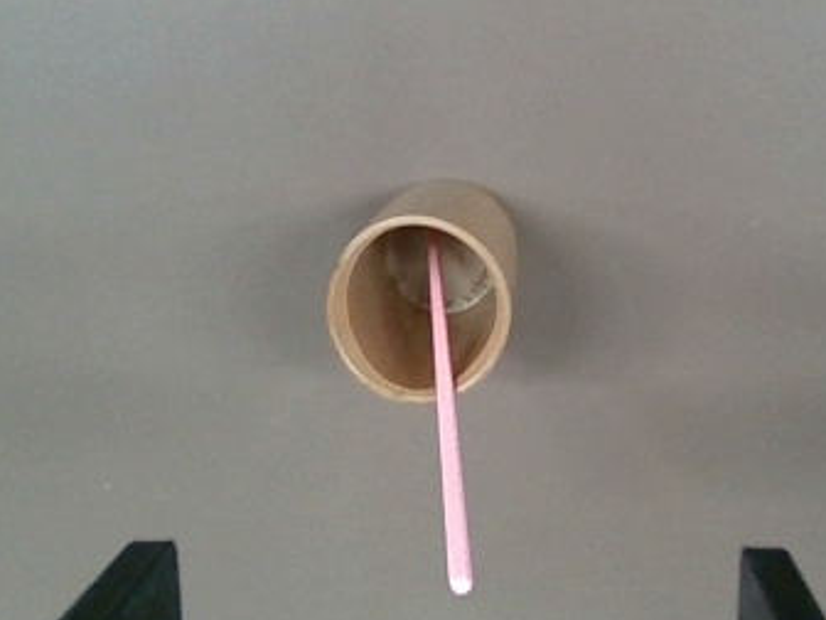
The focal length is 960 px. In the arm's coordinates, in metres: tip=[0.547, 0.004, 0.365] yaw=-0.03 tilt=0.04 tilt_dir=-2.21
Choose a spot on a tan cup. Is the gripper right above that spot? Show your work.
Tan cup: at (382, 325)
Where the gripper would land: (520, 230)
Offset right in the picture ≈ -0.065 m
Offset up in the picture ≈ -0.035 m
Picture right, in the arm's axes = (cos(yaw), sin(yaw)) = (cos(-0.03), sin(-0.03)) = (1.000, -0.030)
Picture up, in the arm's axes = (-sin(yaw), cos(yaw)) = (0.030, 1.000)
Move = offset right × picture right + offset up × picture up = -0.065 × (1.000, -0.030) + (-0.035) × (0.030, 1.000) = (-0.066, -0.033) m
New position = tip + move = (0.547, 0.004) + (-0.066, -0.033) = (0.481, -0.029) m
Length of the move = √((-0.066)² + (-0.033)²) = 0.074 m
Lined up (within 0.02 m)? 0.074 ≥ 0.02, so no
